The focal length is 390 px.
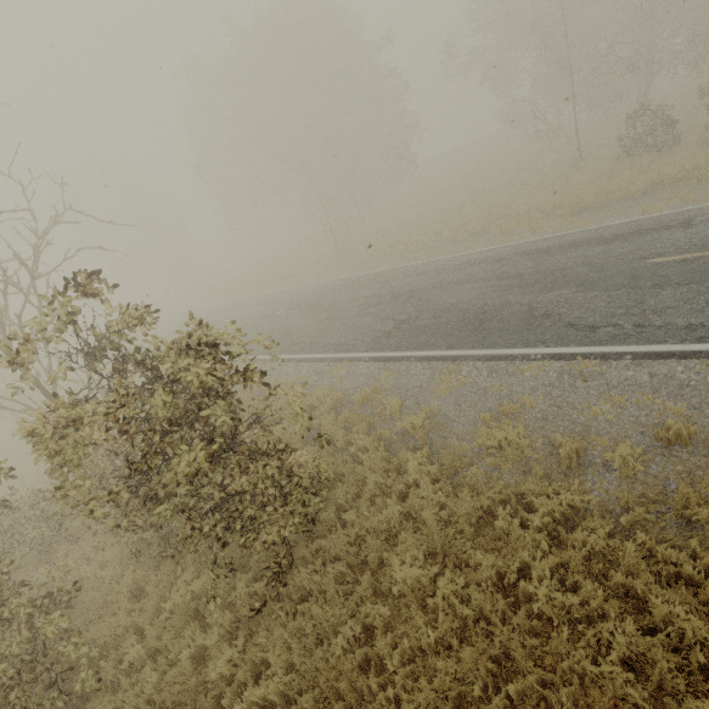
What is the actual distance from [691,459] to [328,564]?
572 centimetres

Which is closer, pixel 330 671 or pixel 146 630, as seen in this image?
pixel 330 671

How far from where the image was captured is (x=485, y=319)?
429 inches

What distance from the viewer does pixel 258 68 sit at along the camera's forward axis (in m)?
28.5

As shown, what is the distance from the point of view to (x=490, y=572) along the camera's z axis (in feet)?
17.1

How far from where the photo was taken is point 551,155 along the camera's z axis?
2421cm

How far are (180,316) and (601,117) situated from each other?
3356cm

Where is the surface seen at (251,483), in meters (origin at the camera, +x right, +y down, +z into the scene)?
(-1.57, 1.96, 5.90)

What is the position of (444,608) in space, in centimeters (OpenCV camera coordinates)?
(120, 340, 521)

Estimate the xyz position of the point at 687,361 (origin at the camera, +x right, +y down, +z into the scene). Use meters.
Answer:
(6.04, 0.13, 7.11)

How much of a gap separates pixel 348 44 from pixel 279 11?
5102 millimetres

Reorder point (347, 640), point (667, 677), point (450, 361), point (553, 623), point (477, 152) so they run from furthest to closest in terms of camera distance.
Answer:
point (477, 152), point (450, 361), point (347, 640), point (553, 623), point (667, 677)

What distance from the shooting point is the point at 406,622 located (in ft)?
18.3

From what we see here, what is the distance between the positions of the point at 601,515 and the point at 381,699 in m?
3.85

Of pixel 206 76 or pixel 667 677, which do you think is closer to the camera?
pixel 667 677

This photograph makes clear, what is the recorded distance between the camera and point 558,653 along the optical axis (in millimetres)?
4609

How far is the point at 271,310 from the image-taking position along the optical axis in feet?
67.3

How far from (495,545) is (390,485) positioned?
2.26 metres

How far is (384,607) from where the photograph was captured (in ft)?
19.2

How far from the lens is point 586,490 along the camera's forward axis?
596 centimetres

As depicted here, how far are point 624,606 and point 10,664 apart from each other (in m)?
8.56

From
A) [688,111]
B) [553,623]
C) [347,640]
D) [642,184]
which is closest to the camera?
[553,623]

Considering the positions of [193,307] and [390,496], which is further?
[193,307]
